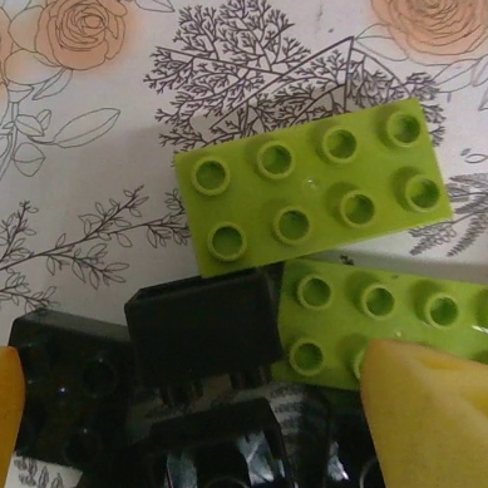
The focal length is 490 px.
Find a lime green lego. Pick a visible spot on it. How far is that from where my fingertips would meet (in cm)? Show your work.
Where the fingertips would meet: pixel (191, 367), depth ~ 9.4 cm
Lime green lego: pixel (282, 195), depth ~ 11.8 cm
Ahead = object depth - fingertip depth = 11.8 - 9.4 = 2.4 cm
Right of the fingertips ~ 2.2 cm
Down from the fingertips ~ -3.3 cm
Total distance = sqrt(ahead**2 + right**2 + down**2) = sqrt(2.4**2 + 2.2**2 + (-3.3)**2) = 4.6 cm
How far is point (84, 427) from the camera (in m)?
0.114
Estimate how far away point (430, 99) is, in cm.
14.0
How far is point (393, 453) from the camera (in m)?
0.081
